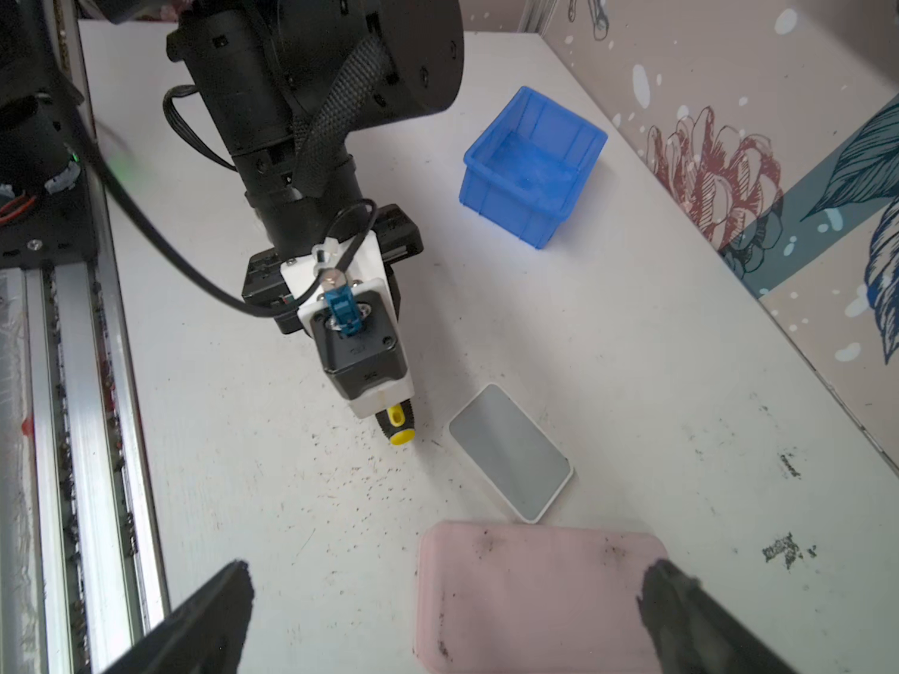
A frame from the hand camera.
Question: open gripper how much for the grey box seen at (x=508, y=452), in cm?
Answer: 6.5 cm

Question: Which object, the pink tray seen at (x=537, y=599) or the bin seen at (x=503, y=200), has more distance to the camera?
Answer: The bin

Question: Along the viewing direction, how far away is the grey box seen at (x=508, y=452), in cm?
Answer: 33.9 cm

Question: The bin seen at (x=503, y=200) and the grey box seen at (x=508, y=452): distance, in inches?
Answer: 10.7 in

